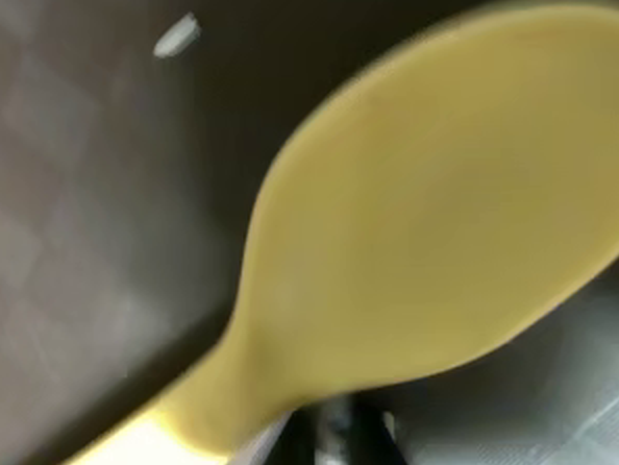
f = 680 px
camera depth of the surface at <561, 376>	3 in
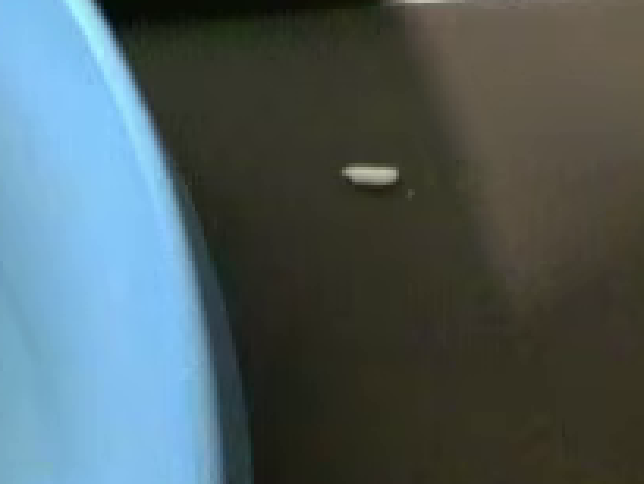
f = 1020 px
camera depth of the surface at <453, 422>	5 in
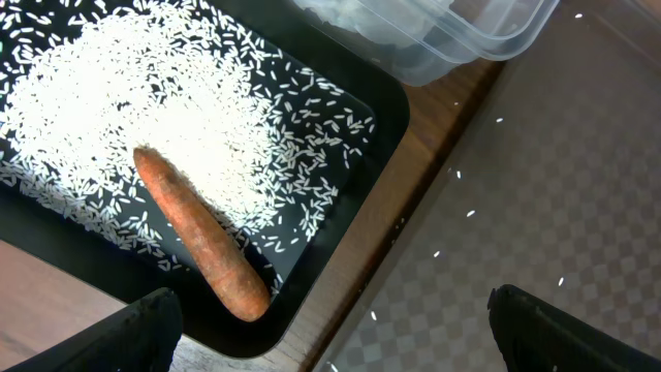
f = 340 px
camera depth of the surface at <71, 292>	8 in
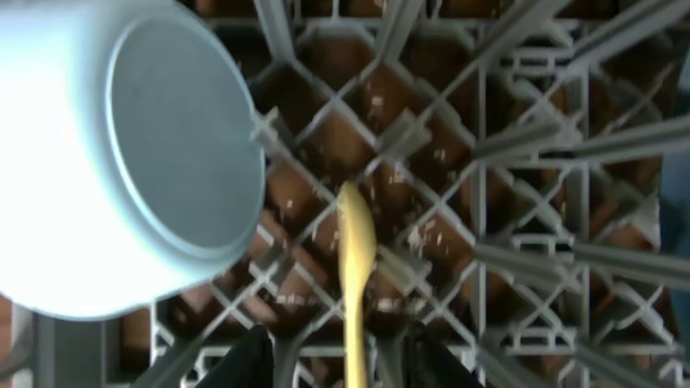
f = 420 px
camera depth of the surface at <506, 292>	9 in
